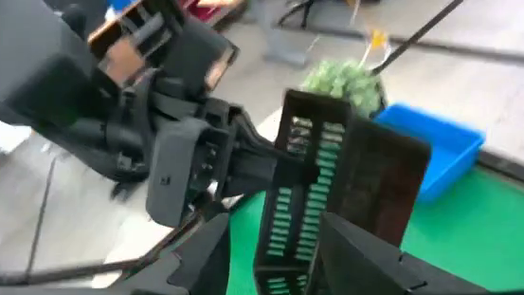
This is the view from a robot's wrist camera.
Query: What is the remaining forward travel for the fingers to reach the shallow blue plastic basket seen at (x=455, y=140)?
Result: Close to 13.0 in.
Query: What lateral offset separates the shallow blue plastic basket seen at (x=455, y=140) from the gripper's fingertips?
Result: 11.4 in to the right.
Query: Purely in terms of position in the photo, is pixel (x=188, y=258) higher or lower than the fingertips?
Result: Pixel (x=188, y=258) is lower in the photo.
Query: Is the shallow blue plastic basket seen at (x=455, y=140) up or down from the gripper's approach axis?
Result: You'd move down.
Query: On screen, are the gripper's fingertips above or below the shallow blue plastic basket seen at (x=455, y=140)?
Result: The gripper's fingertips appear below the shallow blue plastic basket seen at (x=455, y=140) in the photo.
